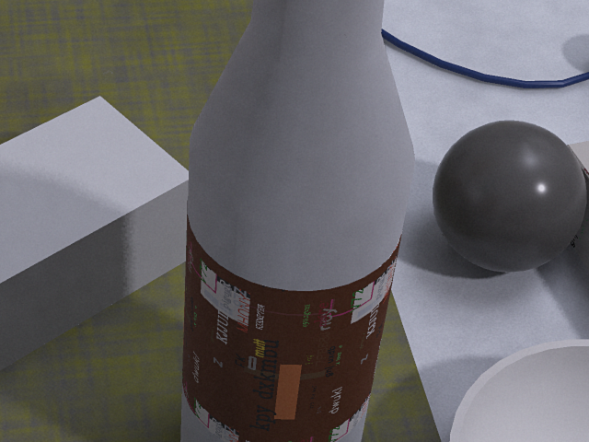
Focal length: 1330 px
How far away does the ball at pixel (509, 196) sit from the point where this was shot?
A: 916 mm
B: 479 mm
B
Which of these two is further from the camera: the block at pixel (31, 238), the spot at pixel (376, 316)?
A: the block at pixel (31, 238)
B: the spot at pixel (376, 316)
A
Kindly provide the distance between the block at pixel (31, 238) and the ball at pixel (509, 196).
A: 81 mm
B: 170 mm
B
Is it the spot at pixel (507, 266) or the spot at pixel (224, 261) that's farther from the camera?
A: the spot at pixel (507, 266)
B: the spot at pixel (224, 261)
A
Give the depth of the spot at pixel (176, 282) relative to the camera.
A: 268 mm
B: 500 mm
B
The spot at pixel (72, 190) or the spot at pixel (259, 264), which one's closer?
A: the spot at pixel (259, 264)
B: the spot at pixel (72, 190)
A
